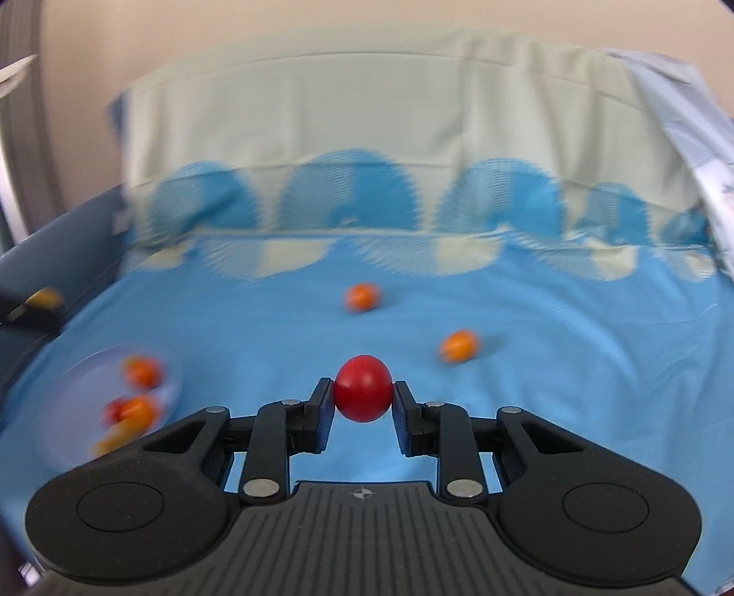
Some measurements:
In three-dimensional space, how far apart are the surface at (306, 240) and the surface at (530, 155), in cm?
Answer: My estimate is 44.2 cm.
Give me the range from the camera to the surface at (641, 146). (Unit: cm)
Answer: Looks like 52.9 cm.
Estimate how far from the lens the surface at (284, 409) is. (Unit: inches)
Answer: About 3.7 in from the camera.
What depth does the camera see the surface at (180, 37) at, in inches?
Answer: Approximately 22.0 in.
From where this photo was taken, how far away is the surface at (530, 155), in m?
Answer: 0.545 m, roughly.
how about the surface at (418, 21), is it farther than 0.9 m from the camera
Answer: no
